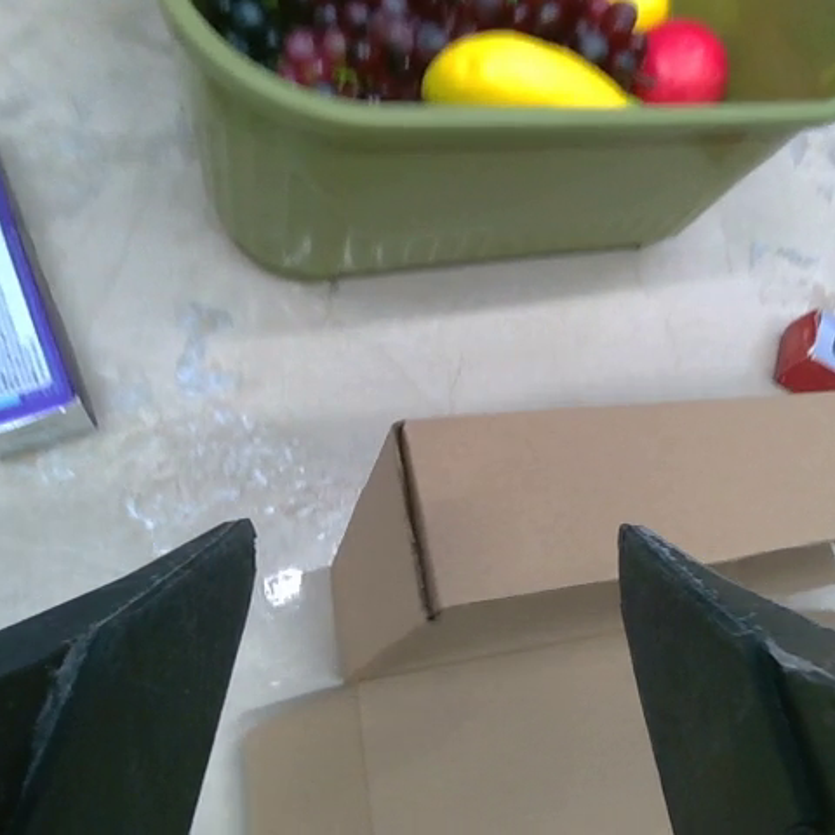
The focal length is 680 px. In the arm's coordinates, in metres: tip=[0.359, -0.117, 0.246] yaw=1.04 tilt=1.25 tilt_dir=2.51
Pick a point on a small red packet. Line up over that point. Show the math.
Small red packet: pixel (825, 355)
Spot straight below the gripper: (342, 619)
Error right in the image ~ 0.324 m
Error up in the image ~ 0.188 m
Image right, in the arm's axes = (cos(yaw), sin(yaw)) = (cos(1.04), sin(1.04)) = (0.506, 0.862)
Image up, in the arm's axes = (-sin(yaw), cos(yaw)) = (-0.862, 0.506)
Move = error right * image right + error up * image up = 0.324 * (0.506, 0.862) + 0.188 * (-0.862, 0.506) = (0.002, 0.374) m
Target = tip + move = (0.359, -0.117) + (0.002, 0.374) = (0.361, 0.257) m
Length of the move = sqrt(0.002**2 + 0.374**2) = 0.374 m
Lined up already (within 0.02 m)? 0.374 >= 0.02, so no
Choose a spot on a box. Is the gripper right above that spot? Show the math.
Box: pixel (326, 187)
Spot straight below the gripper: (342, 619)
Error right in the image ~ -0.026 m
Error up in the image ~ 0.183 m
Image right, in the arm's axes = (cos(yaw), sin(yaw)) = (cos(1.04), sin(1.04)) = (0.506, 0.862)
Image up, in the arm's axes = (-sin(yaw), cos(yaw)) = (-0.862, 0.506)
Move = error right * image right + error up * image up = -0.026 * (0.506, 0.862) + 0.183 * (-0.862, 0.506) = (-0.171, 0.070) m
Target = tip + move = (0.359, -0.117) + (-0.171, 0.070) = (0.188, -0.047) m
Length of the move = sqrt((-0.171)**2 + 0.070**2) = 0.185 m
Lined up (within 0.02 m)? 0.185 >= 0.02, so no
